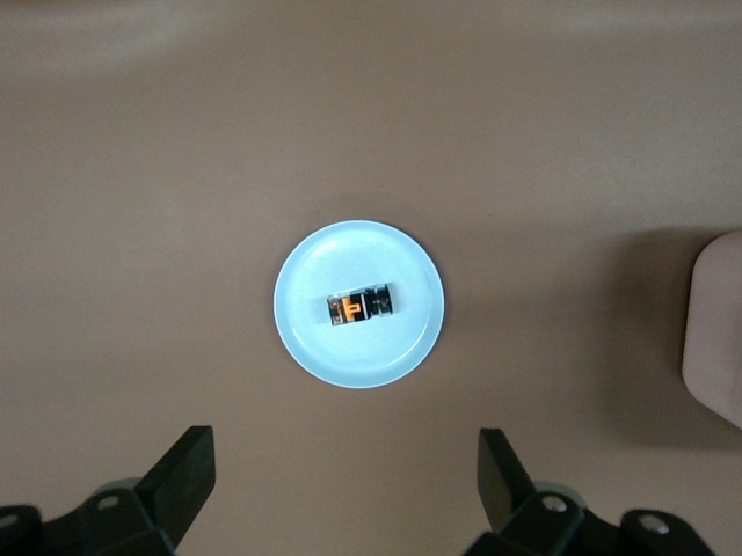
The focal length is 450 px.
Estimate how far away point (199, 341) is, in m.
0.51
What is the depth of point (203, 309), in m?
0.51
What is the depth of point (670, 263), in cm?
49.7
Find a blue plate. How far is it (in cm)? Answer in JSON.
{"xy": [351, 255], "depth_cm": 49.3}
